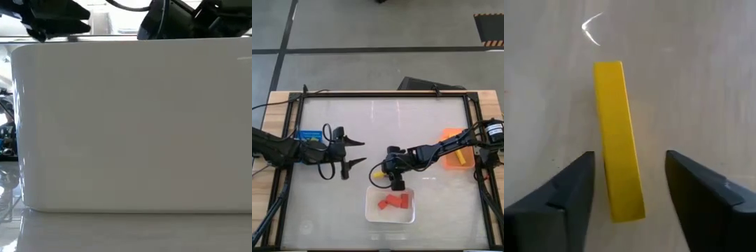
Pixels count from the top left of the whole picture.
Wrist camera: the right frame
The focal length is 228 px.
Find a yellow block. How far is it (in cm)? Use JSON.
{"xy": [619, 161], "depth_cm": 9.7}
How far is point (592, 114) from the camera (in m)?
0.13
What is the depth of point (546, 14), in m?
0.14
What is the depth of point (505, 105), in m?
0.12
